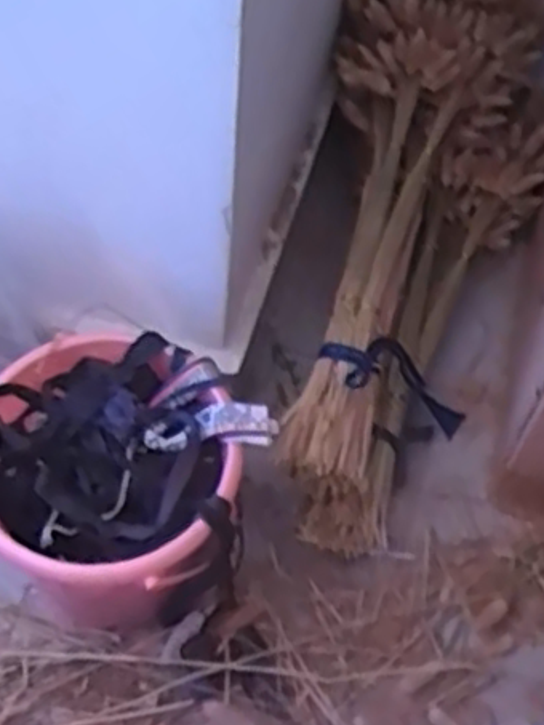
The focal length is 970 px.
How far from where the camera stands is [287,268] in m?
1.12

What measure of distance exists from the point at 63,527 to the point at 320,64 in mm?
590

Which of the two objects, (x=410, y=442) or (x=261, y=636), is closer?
(x=261, y=636)

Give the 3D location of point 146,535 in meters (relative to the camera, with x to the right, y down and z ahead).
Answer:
(-0.098, 0.135, 0.773)

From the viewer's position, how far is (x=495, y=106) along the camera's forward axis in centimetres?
106.4

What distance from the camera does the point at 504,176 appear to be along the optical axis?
1.12 meters

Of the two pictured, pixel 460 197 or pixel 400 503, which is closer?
pixel 400 503

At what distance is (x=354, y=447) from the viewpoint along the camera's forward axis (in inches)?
34.83

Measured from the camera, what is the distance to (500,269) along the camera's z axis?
113.3 cm

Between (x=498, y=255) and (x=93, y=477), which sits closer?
(x=93, y=477)

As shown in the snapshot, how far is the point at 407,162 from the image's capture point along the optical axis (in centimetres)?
108.1

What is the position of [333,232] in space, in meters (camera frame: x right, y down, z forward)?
(0.078, -0.164, 1.219)

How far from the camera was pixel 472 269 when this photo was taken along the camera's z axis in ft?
3.70

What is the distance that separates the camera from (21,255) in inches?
33.80

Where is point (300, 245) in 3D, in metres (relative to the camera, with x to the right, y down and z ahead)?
(0.033, -0.138, 1.139)

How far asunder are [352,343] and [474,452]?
0.711ft

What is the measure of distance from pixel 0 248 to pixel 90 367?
129 mm

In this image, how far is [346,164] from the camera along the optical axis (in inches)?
46.73

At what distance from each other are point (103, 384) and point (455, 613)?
1.297 ft

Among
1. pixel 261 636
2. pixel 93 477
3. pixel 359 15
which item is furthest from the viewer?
pixel 359 15

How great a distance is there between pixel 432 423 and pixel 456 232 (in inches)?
10.45

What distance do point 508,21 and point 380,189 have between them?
24.5 centimetres

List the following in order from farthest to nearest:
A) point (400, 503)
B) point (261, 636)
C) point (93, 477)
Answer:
point (400, 503) > point (261, 636) > point (93, 477)
